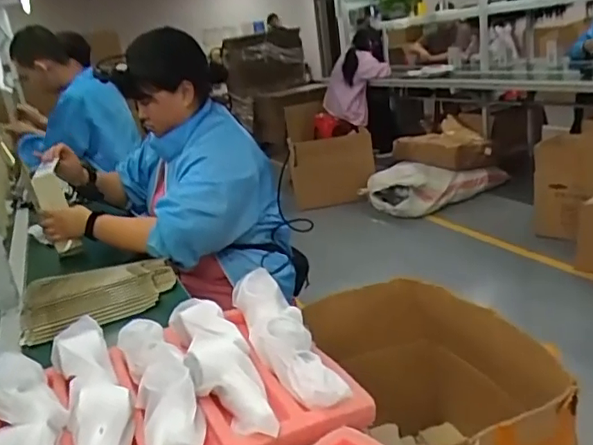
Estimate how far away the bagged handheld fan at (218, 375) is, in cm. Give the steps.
Endpoints: (194, 298), (248, 434)
True span ≈ 18.8 cm
Span in pixels = √((248 − 194)² + (434 − 298)²) = 146 px
Focal length ≈ 550 px
Distance from the camera = focal length × true span ÷ span in pixels = 550 × 18.8 ÷ 146 = 70.8 cm
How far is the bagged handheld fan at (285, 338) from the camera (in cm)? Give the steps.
Endpoints: (245, 276), (329, 407)
True span ≈ 21.3 cm
Span in pixels = √((329 − 245)² + (407 − 276)²) = 156 px
Distance from the camera = focal length × true span ÷ span in pixels = 550 × 21.3 ÷ 156 = 75.1 cm
